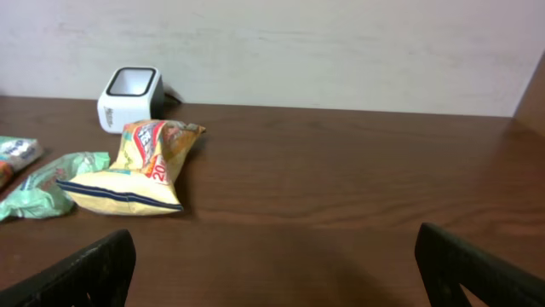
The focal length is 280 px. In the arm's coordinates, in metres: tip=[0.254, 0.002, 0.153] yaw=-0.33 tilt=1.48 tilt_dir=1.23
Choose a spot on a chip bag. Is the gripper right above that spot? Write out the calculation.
Chip bag: pixel (128, 190)
Spot straight below the gripper: below the picture
Gap right in the picture ≈ -0.145 m
Gap up in the picture ≈ 0.162 m
Picture right, in the arm's axes = (cos(yaw), sin(yaw)) = (cos(-0.33), sin(-0.33)) = (0.946, -0.324)
Picture up, in the arm's axes = (-sin(yaw), cos(yaw)) = (0.324, 0.946)
Move = gap right × picture right + gap up × picture up = -0.145 × (0.946, -0.324) + 0.162 × (0.324, 0.946) = (-0.085, 0.200) m
Goal = tip + move = (0.254, 0.002) + (-0.085, 0.200) = (0.169, 0.202) m
Length of the move = √((-0.085)² + 0.200²) = 0.217 m
Lined up (within 0.02 m)? 0.217 ≥ 0.02, so no
